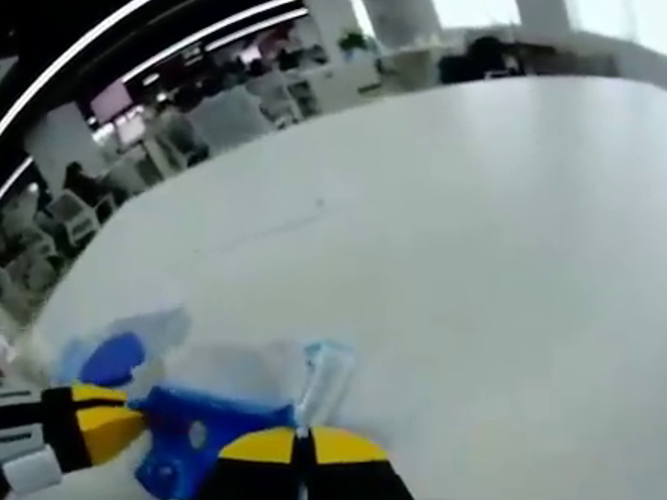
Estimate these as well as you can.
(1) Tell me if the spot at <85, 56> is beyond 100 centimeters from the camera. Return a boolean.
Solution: True
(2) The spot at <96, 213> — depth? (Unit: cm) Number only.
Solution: 238.4
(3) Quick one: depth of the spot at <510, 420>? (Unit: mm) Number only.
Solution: 159
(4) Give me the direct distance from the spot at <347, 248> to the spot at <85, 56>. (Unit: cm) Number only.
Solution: 581.5
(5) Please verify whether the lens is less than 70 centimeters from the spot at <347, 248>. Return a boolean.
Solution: True
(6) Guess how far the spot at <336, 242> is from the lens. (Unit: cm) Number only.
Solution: 36.3
